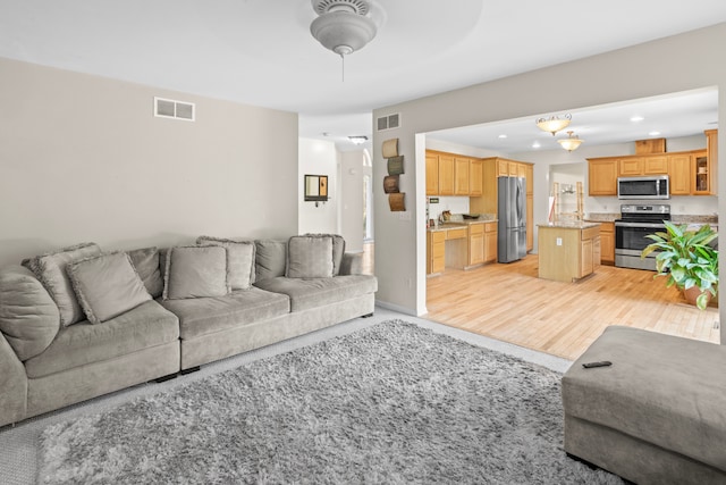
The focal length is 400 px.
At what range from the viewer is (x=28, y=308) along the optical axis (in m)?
2.43

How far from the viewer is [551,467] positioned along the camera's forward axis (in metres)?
1.94

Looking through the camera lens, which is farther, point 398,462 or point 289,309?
point 289,309

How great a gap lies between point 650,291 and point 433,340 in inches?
157

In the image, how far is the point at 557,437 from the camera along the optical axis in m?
2.18

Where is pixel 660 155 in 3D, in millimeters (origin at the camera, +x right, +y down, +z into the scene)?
(5521, -1620, 7504)

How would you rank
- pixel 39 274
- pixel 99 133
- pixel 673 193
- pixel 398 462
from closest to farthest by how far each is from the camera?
pixel 398 462
pixel 39 274
pixel 99 133
pixel 673 193

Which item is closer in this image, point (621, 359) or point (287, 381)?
point (621, 359)

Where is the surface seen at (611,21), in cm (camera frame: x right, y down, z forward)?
(159, -141, 258)

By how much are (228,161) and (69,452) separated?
322 cm

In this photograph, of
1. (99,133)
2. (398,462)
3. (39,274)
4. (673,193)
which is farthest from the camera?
(673,193)

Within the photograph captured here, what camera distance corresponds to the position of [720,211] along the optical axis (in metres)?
2.66

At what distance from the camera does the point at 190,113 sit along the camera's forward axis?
4254 mm

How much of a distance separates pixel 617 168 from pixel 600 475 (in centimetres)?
769

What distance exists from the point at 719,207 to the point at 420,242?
8.67ft

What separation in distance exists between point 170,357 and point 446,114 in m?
3.39

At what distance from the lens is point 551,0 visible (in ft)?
7.61

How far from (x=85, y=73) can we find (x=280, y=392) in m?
3.24

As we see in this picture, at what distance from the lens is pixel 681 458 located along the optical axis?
65.1 inches

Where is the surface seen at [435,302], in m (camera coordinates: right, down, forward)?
(0.93, 0.78, 5.22)

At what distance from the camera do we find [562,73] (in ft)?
11.0

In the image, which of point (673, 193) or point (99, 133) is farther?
point (673, 193)

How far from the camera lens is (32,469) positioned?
200cm
